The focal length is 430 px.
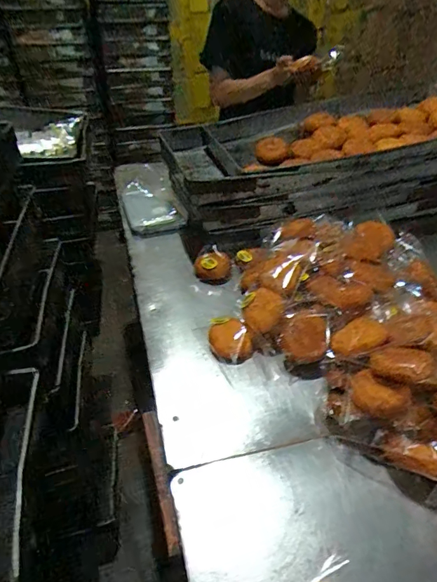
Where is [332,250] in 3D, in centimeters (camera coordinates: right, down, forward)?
(26.6, -9.4, 99.0)

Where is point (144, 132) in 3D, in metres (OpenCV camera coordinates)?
(-0.371, -0.798, 2.204)

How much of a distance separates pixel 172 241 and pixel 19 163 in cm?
42.4

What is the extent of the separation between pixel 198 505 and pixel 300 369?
0.31 meters

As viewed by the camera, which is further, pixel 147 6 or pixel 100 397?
pixel 147 6

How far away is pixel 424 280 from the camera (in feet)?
3.11

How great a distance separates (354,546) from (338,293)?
0.46 meters

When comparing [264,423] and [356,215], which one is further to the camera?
[356,215]

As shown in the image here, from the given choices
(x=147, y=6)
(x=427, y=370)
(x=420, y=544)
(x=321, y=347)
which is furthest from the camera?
(x=147, y=6)

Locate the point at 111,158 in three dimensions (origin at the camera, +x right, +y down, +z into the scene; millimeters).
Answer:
(-572, -709, 2343)

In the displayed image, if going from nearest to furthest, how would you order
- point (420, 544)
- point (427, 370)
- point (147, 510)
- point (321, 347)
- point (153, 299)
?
point (420, 544) → point (427, 370) → point (321, 347) → point (153, 299) → point (147, 510)

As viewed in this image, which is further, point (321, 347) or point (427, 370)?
point (321, 347)

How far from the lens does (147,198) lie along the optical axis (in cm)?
124.7

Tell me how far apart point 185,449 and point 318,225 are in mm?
613

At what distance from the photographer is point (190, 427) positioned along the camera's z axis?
0.73 meters

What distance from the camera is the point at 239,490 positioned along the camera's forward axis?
64.2cm

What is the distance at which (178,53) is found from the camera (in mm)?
2391

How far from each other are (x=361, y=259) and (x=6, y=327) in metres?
0.71

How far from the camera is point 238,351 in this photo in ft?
2.74

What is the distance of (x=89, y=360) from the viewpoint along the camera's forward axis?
3.951 ft

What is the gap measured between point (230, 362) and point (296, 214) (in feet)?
1.65

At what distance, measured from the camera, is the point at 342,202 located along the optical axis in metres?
1.16

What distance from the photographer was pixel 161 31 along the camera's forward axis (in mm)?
2076
